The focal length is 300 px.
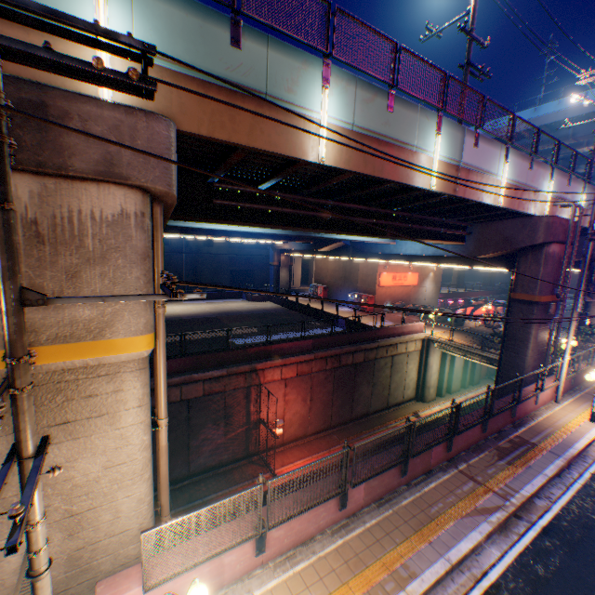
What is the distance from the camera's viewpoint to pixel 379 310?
1367 inches

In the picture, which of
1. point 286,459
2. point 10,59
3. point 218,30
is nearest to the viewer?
point 10,59

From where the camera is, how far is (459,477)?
950 cm

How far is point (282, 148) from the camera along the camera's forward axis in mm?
7629

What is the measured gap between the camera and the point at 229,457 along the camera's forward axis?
17.8 m

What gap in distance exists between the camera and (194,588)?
4188mm

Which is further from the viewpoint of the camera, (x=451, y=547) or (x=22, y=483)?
(x=451, y=547)

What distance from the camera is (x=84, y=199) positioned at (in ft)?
16.6

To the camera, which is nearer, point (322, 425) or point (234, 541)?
point (234, 541)

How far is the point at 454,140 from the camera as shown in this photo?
1116 centimetres

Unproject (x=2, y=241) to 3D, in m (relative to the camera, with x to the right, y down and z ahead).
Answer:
(-3.34, -0.64, 3.37)

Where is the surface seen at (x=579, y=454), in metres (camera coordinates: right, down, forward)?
(10.66, 5.92, 11.24)

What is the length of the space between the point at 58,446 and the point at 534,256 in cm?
2081

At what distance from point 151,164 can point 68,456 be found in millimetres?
5681

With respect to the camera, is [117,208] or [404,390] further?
[404,390]

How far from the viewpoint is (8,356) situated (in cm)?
358

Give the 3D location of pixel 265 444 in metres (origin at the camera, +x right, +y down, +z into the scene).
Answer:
(-2.06, 9.46, 19.09)

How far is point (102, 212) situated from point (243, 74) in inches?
177

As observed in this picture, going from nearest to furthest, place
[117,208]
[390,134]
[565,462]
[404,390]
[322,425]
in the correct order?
[117,208] < [390,134] < [565,462] < [322,425] < [404,390]

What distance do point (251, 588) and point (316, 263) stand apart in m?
38.9

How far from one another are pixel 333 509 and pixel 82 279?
7.71 metres

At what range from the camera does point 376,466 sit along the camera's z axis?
8.38 metres

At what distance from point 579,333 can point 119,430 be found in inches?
1357
